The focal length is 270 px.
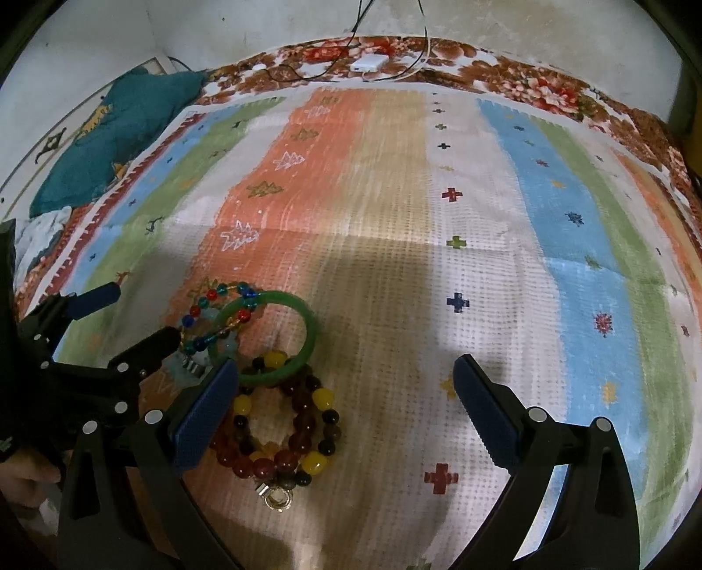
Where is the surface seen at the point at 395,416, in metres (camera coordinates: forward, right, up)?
(0.142, 0.027, -0.074)

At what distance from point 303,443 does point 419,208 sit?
0.676ft

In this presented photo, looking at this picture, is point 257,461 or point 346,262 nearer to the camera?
point 257,461

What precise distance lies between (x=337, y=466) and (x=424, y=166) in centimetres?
28.5

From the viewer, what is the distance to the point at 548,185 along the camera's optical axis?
0.238 metres

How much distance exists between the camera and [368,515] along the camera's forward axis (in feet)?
0.356

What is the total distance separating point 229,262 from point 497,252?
22.5cm

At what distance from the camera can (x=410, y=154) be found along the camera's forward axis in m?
0.283

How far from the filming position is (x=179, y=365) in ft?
0.539

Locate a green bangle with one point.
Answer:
(309, 324)

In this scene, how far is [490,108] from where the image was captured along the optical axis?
36.4 centimetres

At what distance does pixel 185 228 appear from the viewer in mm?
250

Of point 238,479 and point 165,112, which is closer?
point 238,479

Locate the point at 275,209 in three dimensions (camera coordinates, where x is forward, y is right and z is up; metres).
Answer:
(0.246, -0.071, 0.075)

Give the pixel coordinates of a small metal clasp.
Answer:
[277,497]

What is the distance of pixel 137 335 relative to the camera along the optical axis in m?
0.183

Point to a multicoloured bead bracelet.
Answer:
(219, 307)

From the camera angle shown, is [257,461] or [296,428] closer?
[257,461]

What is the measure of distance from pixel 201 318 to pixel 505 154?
379mm

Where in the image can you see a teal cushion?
(114, 131)

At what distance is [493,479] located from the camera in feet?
0.359
